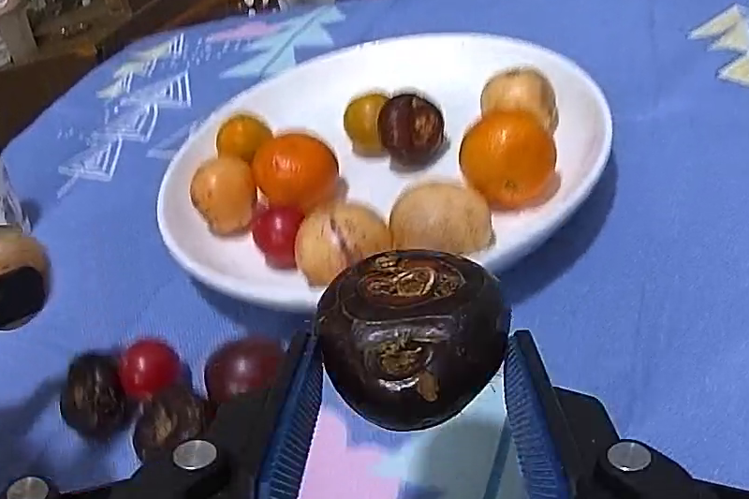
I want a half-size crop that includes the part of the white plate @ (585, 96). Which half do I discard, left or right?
left

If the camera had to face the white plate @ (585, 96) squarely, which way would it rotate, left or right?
right

